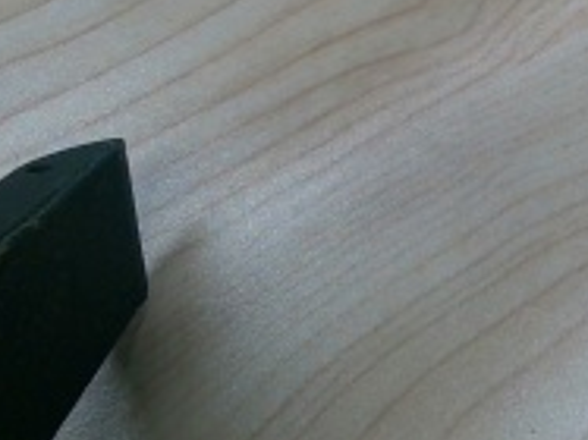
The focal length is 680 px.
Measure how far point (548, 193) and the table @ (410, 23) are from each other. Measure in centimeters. 4.9
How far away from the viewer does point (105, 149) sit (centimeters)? 9.4
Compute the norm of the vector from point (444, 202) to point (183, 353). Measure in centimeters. 5.7
